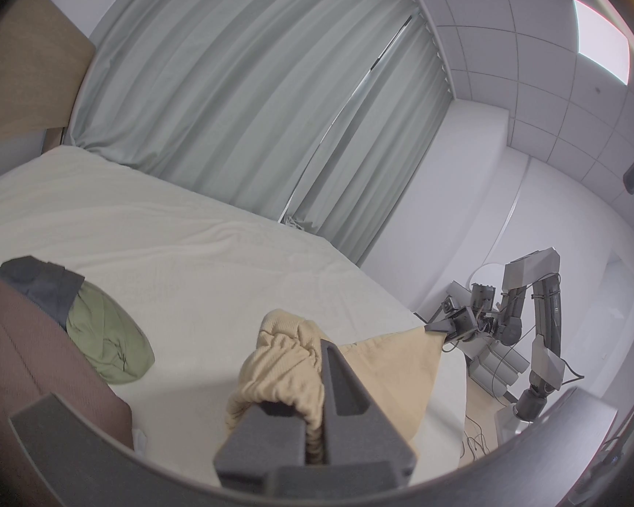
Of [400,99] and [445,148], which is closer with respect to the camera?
[400,99]

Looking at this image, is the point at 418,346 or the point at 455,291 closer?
the point at 418,346

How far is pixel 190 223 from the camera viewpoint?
0.578m

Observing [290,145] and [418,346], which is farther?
[290,145]

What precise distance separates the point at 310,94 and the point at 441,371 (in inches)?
62.86

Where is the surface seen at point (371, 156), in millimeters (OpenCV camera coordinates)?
(501, -873, 1566)

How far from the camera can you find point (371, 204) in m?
1.908

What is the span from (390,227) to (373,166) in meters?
0.857

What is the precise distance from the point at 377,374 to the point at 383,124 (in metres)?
1.788

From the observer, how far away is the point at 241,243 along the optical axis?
0.684 meters

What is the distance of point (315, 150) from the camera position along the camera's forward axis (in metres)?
1.235

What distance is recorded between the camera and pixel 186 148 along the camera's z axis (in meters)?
0.786

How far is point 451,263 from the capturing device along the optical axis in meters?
2.174

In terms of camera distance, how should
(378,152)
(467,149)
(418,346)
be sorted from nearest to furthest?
1. (418,346)
2. (378,152)
3. (467,149)

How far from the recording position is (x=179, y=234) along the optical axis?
1.565ft

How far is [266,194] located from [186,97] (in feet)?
2.481

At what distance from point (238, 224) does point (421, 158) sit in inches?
90.62

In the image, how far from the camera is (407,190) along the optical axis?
6.988 feet

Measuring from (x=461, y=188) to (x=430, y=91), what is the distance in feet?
3.789

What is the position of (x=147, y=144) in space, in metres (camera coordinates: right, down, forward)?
(-0.823, -0.522, 0.628)

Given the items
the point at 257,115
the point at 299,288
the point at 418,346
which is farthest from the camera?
the point at 257,115

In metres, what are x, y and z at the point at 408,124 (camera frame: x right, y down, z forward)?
(0.943, -1.292, 1.574)

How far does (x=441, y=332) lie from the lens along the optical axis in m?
0.317
